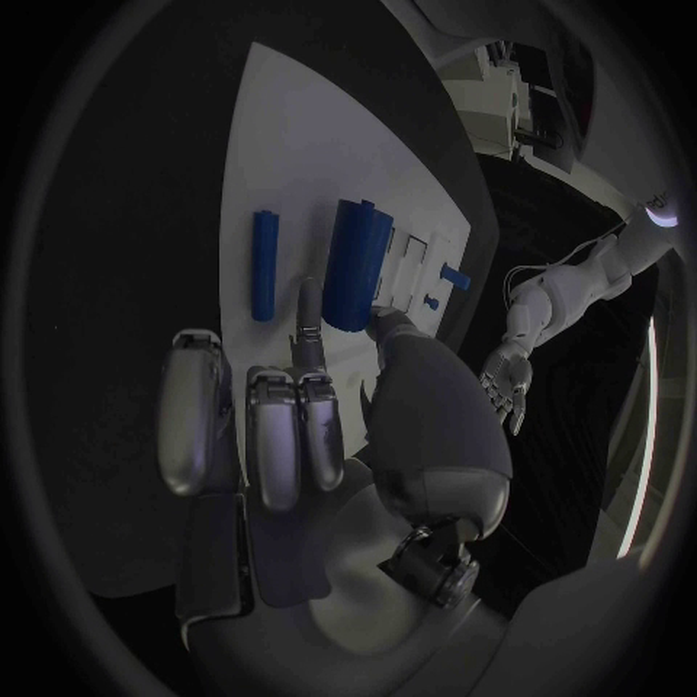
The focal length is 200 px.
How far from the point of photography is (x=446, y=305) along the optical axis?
368 mm

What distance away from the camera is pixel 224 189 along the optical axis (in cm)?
7.7

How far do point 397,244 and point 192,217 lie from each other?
0.156 metres

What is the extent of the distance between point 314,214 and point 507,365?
409 mm

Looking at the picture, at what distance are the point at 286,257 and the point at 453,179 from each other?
0.819 ft

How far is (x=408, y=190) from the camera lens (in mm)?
162

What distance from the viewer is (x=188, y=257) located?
0.081 meters

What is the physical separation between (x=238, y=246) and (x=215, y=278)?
0.067 ft

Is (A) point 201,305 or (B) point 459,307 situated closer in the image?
(A) point 201,305

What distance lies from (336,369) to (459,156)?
28.6 centimetres

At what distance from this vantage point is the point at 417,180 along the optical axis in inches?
6.45

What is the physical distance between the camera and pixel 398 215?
167 millimetres

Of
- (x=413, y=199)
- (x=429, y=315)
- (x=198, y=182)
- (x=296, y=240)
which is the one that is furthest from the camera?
(x=429, y=315)

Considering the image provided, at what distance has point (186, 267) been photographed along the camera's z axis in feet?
0.271

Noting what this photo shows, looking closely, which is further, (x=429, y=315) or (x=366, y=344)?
(x=429, y=315)

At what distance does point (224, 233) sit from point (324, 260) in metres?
0.072

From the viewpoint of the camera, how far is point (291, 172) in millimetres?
95

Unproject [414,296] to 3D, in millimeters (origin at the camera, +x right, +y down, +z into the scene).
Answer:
(94, -55, 248)

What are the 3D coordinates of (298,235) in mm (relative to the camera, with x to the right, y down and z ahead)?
(-30, -58, 117)

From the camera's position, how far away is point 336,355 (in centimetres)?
18.6

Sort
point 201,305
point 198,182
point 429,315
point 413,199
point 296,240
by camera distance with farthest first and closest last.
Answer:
point 429,315 → point 413,199 → point 296,240 → point 201,305 → point 198,182

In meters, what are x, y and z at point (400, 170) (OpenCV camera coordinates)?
(0.050, -0.128, 0.145)

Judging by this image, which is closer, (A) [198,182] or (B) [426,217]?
(A) [198,182]
